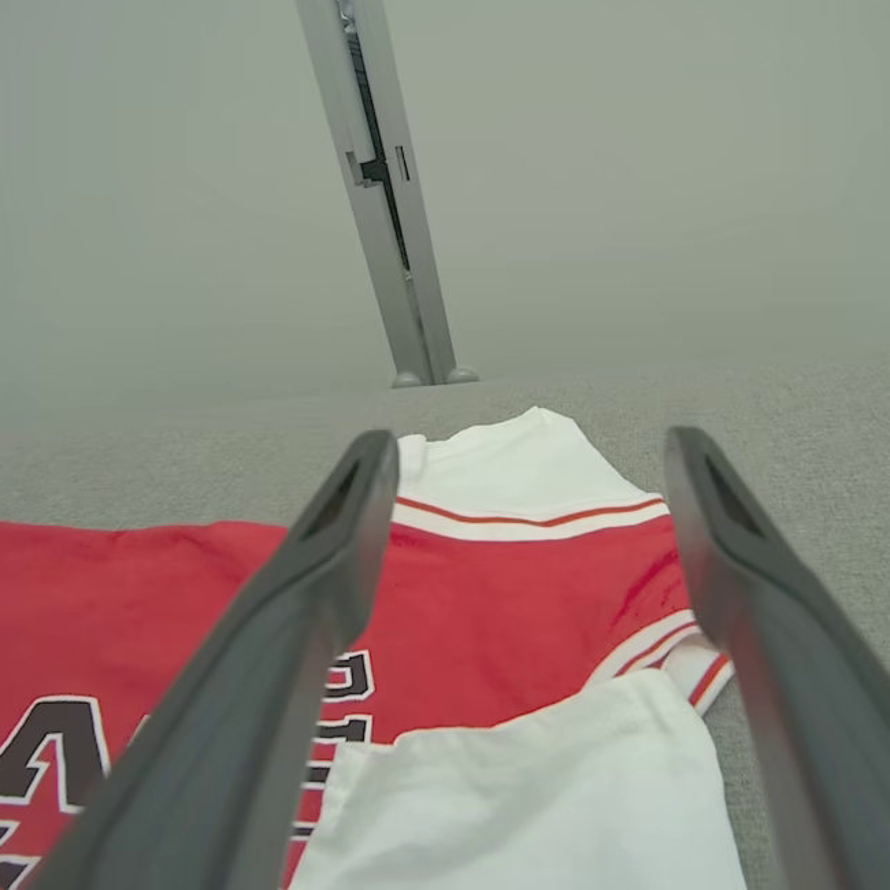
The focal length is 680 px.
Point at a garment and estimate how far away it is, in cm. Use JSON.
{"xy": [22, 631], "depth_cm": 31.0}
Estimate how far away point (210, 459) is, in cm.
44.7
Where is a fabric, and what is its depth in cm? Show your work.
Location: (564, 798)
Opposite edges: (330, 780), (720, 780)
Apparent size = 720 - 330 = 390 px
Real size ≈ 12.2 cm
Depth = focal length * real size / apparent size = 680 * 12.2 / 390 = 21.3 cm
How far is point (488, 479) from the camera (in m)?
0.366
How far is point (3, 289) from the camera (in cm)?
82.7
